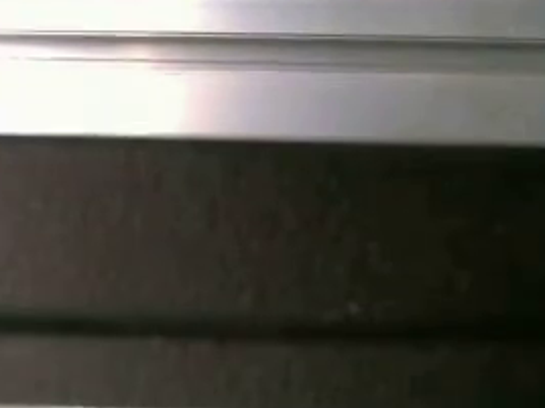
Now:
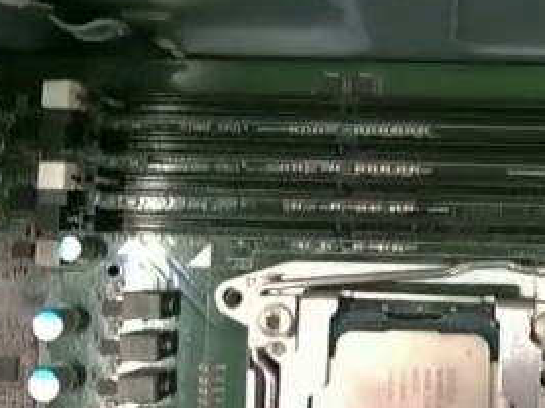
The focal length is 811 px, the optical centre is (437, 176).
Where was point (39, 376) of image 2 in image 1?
out of view
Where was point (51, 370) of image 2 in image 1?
out of view
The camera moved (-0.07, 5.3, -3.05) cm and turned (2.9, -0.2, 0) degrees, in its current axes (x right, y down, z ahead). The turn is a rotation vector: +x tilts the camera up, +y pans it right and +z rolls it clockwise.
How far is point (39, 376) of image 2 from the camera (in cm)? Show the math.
Match in image 1: out of view, so can't triangulate
Depth by eye: about 19.8 cm
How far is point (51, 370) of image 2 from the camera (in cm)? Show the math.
Match in image 1: out of view, so can't triangulate
Depth by eye: about 20.0 cm
